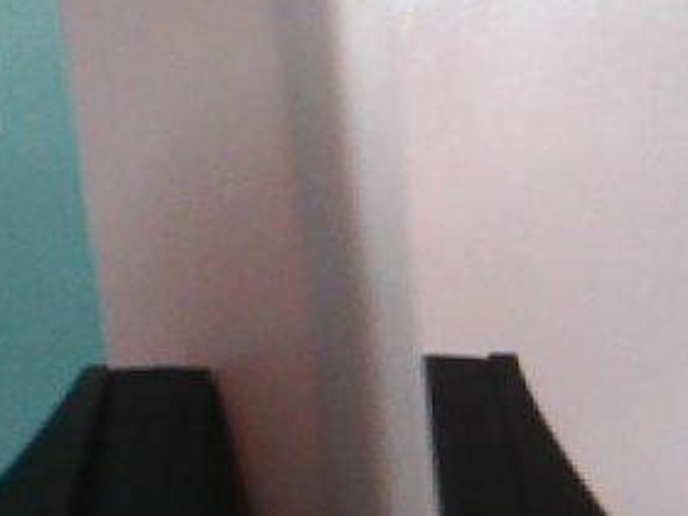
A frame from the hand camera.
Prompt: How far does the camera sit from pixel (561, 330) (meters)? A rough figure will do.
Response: 0.23

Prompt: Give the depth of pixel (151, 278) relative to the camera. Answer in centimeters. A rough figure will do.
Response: 14

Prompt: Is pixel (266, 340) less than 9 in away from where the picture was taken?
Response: Yes

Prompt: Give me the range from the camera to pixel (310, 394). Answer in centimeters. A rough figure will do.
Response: 9

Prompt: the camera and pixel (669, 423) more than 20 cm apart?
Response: Yes

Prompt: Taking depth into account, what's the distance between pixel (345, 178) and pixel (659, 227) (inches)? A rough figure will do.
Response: 7

